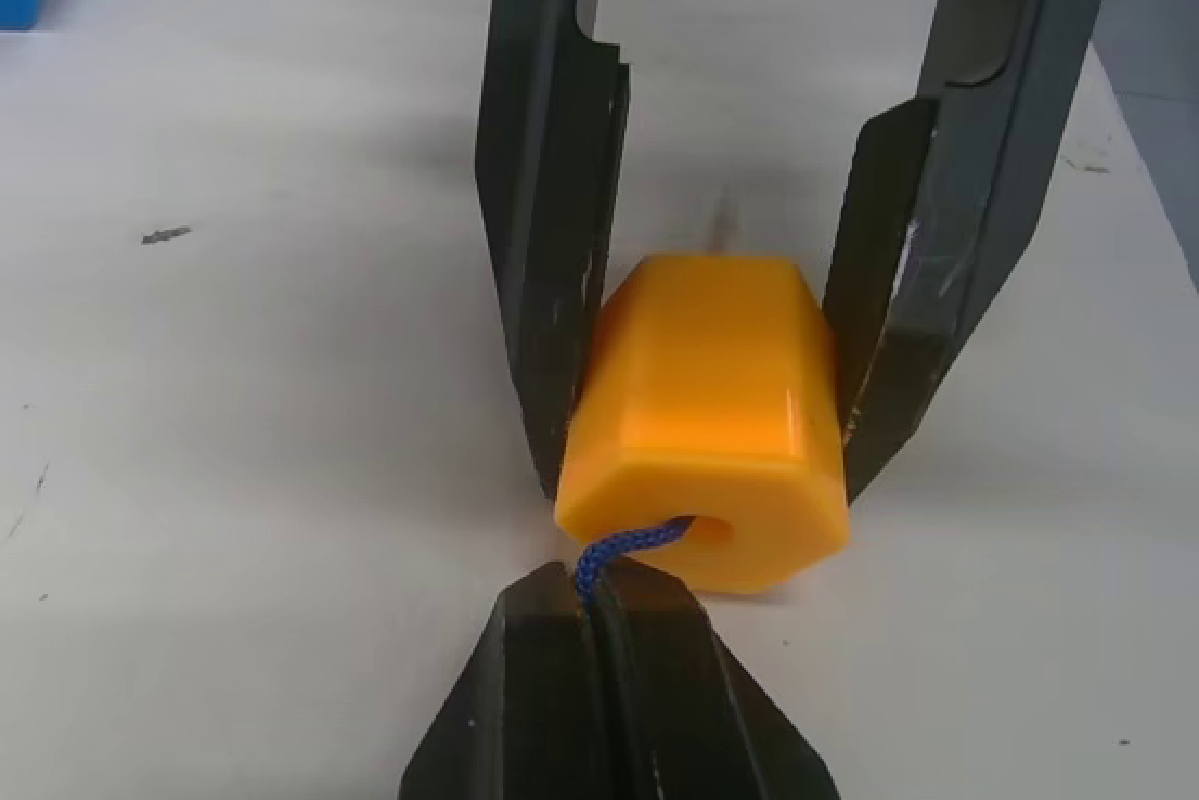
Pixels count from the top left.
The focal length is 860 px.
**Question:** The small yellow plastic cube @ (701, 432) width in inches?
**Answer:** about 1 in

